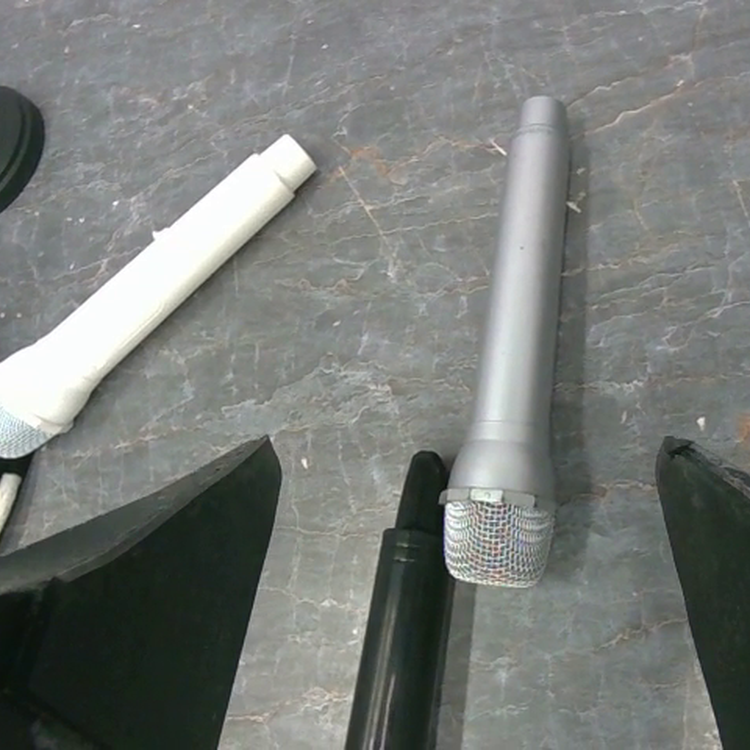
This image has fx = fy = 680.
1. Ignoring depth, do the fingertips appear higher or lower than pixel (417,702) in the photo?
higher
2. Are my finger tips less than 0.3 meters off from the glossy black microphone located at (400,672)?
yes
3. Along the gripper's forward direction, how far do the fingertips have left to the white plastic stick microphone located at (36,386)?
0.135 meters
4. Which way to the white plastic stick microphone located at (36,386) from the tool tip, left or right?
left
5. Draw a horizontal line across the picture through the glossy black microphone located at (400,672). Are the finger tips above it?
yes
